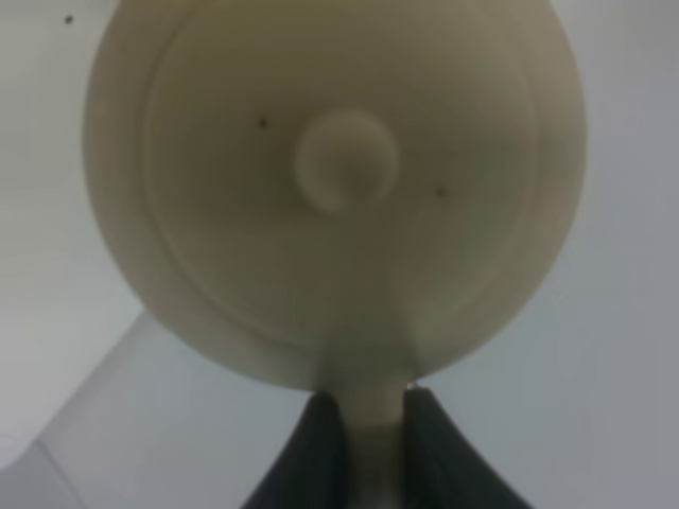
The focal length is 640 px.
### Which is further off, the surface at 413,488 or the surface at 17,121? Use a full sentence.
Of the surface at 413,488 and the surface at 17,121, the more distant from the viewpoint is the surface at 17,121.

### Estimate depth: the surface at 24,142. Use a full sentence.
In this image, the depth of the surface at 24,142 is roughly 0.252m.

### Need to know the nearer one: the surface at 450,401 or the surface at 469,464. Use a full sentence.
Out of the surface at 450,401 and the surface at 469,464, closest to the camera is the surface at 469,464.

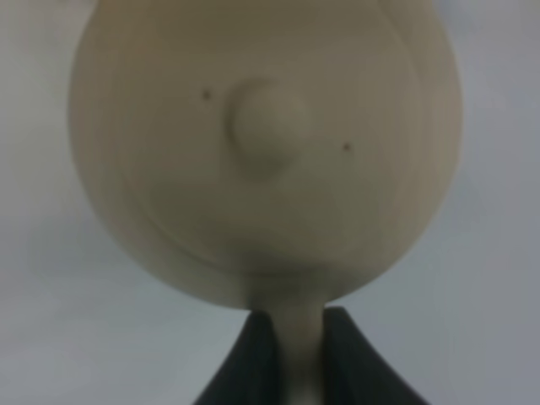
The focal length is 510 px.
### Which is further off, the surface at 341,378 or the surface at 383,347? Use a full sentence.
Of the surface at 341,378 and the surface at 383,347, the more distant from the viewpoint is the surface at 383,347.

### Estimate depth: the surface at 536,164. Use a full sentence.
In this image, the depth of the surface at 536,164 is roughly 0.275m.

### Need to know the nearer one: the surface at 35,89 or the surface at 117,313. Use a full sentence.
Out of the surface at 35,89 and the surface at 117,313, closest to the camera is the surface at 35,89.

